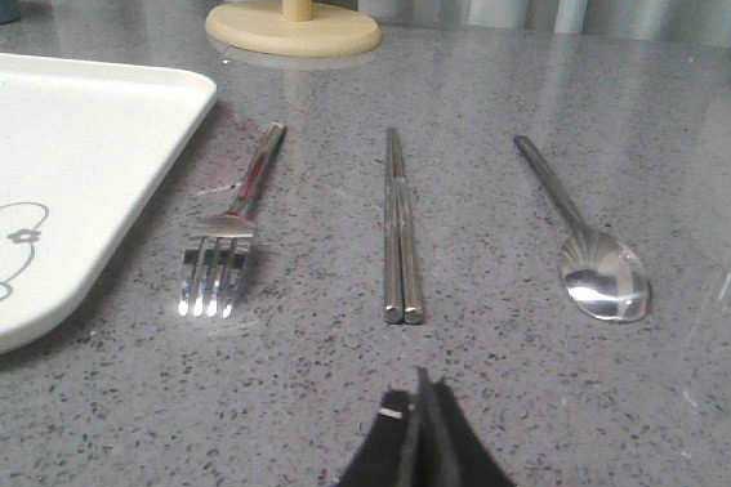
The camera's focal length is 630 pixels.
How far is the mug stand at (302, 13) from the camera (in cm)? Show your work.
True span ~ 13.7 cm
Opposite edges: (209, 13), (362, 13)
Span in pixels = 362 - 209 = 153 px
Distance = focal length * true span / span in pixels = 630 * 13.7 / 153 = 56.4 cm
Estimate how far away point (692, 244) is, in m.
0.30
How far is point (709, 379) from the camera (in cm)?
22.2
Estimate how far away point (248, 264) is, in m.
0.25
